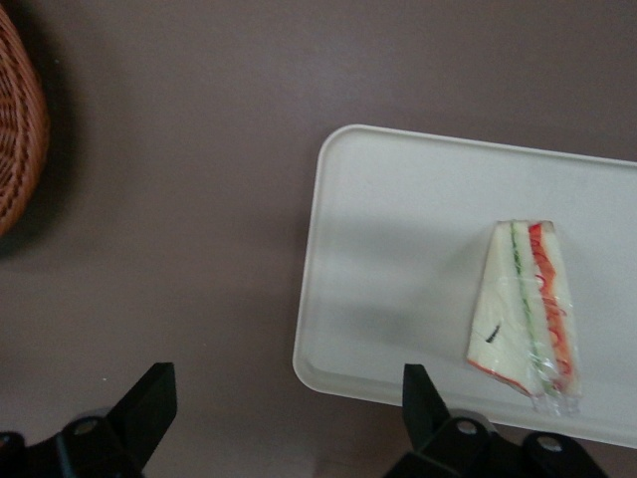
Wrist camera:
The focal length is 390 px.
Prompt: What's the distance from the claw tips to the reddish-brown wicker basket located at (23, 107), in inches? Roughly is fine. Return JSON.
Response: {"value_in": 13}

